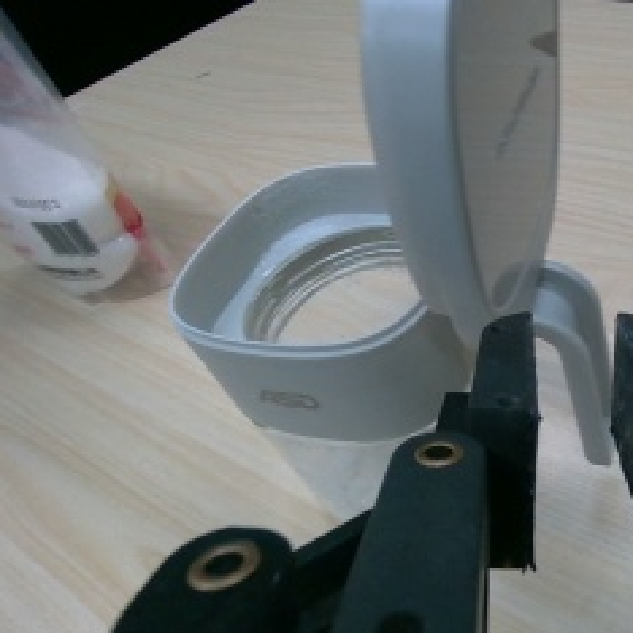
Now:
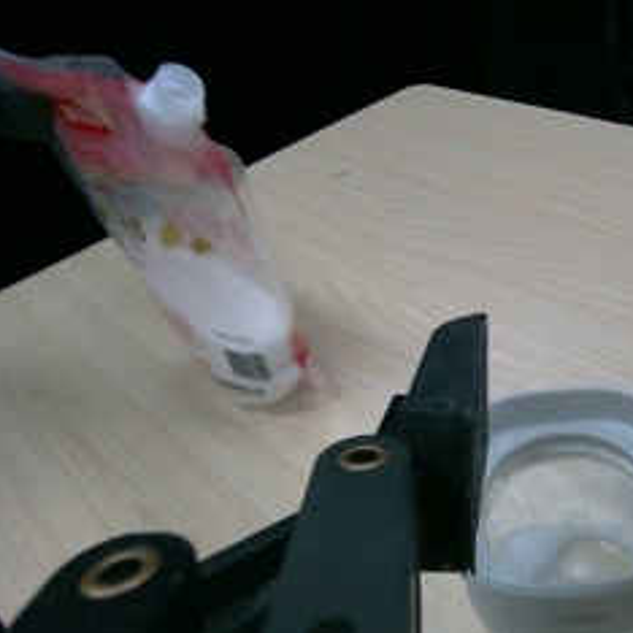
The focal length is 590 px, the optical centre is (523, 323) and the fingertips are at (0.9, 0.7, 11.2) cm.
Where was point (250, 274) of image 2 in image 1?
[45, 135]
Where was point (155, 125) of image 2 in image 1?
out of view
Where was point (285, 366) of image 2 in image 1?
[114, 238]
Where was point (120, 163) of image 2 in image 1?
out of view
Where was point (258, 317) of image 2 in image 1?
[65, 181]
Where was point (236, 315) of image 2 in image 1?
[37, 180]
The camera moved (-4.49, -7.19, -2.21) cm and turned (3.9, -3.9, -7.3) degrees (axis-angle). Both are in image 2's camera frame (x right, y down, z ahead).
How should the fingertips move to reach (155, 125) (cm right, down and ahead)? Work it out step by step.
Match in image 1: out of view, so can't triangulate
Depth by eye ≈ 23.2 cm
Right of the camera ≈ -14.6 cm
Down from the camera ≈ -7.9 cm
From the fingertips = (right, down, depth) - fingertips = (-14.6, -7.9, 23.2) - (0.9, 0.7, 11.2) = (-15.5, -8.6, 12.0) cm
If I closed now, would that point be between the fingertips? no
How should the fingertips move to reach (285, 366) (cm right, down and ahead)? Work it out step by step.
Match in image 1: (114, 238)
Lens distortion: small
With the camera's turn undone = (114, 238) rotated by (-3.9, 3.9, 7.3) degrees = (185, 235)
Disparity in y = 235 - 366 = -131 px
Pixels from centre = 235 - 323 = -88 px
Depth = (focal length * move down - pixels from centre * move ahead) / disparity = (590 * (-7.19) - (-88) * (-2.21)) / (-131) = (-4242.1 - 194.48) / (-131) = -4436.58 / (-131) = 33.9 cm
Right of the camera = (x - centre x) * depth / focal length = (285 - 523) * 33.9 / 590 = -13.7 cm
Down from the camera = (y - centre y) * depth / focal length = (366 - 323) * 33.9 / 590 = 2.5 cm
From the fingertips = (right, down, depth) - fingertips = (-13.7, 2.5, 33.9) - (0.9, 0.7, 11.2) = (-14.6, 1.8, 22.7) cm
If I closed now, would that point be between the fingertips? no
